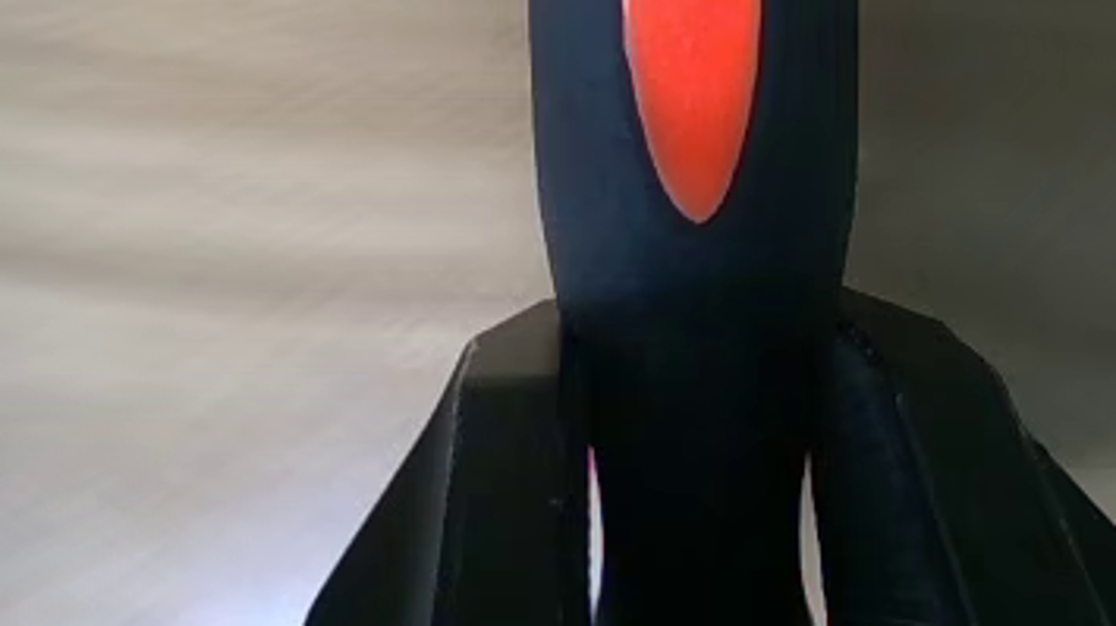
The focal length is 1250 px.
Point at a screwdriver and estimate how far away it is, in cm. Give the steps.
Pixel: (693, 187)
Edges: (551, 256), (844, 256)
Size in pixels = 844 - 551 = 293 px
Actual size ≈ 2.1 cm
Distance = focal length × actual size / size in pixels = 1250 × 2.1 / 293 = 9.0 cm
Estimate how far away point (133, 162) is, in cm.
12.6
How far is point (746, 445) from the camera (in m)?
0.087
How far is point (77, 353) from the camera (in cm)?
12.8
